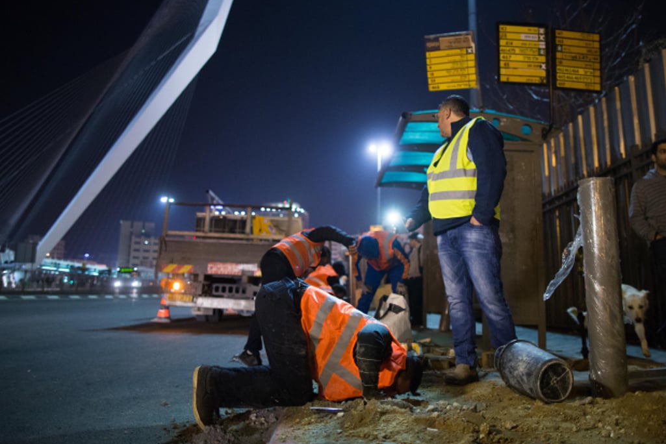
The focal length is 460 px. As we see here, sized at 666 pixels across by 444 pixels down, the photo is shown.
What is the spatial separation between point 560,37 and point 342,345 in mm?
6700

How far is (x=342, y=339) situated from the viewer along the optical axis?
9.37 feet

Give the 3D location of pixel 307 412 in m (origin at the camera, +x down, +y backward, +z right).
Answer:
(1.07, -2.65, -0.15)

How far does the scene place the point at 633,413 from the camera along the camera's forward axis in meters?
2.21

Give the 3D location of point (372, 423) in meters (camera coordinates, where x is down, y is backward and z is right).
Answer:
(0.99, -2.29, 0.19)

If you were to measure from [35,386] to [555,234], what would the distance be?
723 centimetres

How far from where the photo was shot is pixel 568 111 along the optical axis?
14.2m

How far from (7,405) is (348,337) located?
270cm

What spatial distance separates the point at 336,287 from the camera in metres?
5.76

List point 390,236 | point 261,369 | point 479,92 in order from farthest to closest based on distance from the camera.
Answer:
point 479,92 → point 390,236 → point 261,369

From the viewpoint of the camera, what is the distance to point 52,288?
75.1 feet

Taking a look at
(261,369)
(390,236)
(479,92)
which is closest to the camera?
(261,369)

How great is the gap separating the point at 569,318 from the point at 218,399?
603 centimetres

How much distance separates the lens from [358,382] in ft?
9.36

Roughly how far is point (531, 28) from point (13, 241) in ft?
162

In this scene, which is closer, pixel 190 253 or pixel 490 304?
pixel 490 304

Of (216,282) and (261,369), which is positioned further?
(216,282)

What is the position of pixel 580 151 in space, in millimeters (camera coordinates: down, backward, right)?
(-1069, -6986, 3754)

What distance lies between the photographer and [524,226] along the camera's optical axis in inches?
198

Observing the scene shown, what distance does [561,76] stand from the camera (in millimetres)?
7208

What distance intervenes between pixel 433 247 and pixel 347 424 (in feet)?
17.1

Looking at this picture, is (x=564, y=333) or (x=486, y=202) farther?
(x=564, y=333)

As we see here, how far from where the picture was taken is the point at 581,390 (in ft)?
8.64
